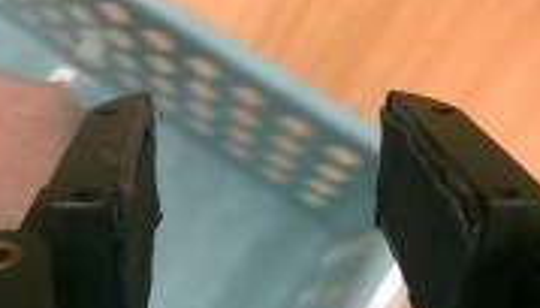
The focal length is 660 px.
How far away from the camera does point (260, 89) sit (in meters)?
0.171

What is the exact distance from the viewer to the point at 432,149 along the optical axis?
93mm

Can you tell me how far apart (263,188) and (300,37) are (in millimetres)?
64

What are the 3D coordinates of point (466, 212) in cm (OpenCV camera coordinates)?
(2.4, 0.7, 8.2)

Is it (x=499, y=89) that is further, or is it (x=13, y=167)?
(x=499, y=89)

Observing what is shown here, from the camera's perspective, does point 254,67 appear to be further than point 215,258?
No

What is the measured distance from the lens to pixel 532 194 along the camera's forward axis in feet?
0.261

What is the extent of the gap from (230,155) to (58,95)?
72mm

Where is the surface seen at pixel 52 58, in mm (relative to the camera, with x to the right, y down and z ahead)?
(-84, -37, 249)

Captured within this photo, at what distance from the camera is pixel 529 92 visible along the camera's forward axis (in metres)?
0.262

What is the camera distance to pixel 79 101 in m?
0.245

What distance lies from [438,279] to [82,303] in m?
0.046

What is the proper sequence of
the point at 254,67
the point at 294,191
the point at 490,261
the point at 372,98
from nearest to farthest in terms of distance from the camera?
the point at 490,261
the point at 254,67
the point at 294,191
the point at 372,98

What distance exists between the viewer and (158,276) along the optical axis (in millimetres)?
230

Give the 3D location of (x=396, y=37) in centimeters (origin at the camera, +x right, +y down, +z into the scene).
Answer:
(5.0, -4.6, 26.3)

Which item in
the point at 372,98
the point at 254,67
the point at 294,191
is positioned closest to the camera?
the point at 254,67

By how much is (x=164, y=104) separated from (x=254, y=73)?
7.0 centimetres

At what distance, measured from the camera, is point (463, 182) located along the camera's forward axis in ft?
0.274

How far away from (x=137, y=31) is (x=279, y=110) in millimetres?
48

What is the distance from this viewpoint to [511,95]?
0.856 ft

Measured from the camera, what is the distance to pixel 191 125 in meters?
0.228

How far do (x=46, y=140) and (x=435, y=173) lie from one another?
7.15 inches

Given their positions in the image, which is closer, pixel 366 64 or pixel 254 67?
pixel 254 67
